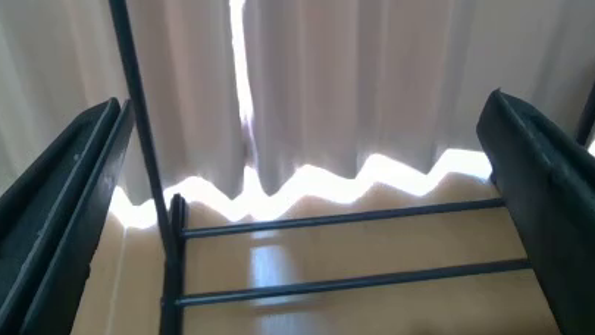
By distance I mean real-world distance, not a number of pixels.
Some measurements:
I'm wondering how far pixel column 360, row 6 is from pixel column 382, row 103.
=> Approximately 9.5 inches
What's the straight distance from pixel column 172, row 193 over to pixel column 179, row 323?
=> Approximately 13.0 inches
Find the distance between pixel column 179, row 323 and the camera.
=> Approximately 34.4 inches
